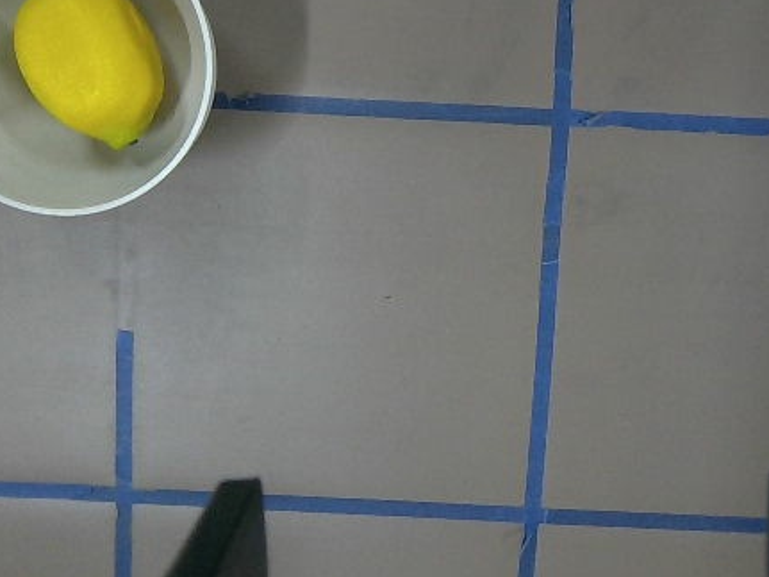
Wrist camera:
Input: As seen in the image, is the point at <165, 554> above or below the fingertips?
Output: Below.
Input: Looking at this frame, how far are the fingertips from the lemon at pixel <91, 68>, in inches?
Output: Around 13.4 inches.
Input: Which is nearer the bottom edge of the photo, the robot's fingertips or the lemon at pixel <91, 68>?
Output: The robot's fingertips.
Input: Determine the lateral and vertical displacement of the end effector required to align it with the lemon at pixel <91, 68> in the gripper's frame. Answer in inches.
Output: 7.6 inches to the left; 3.6 inches up.
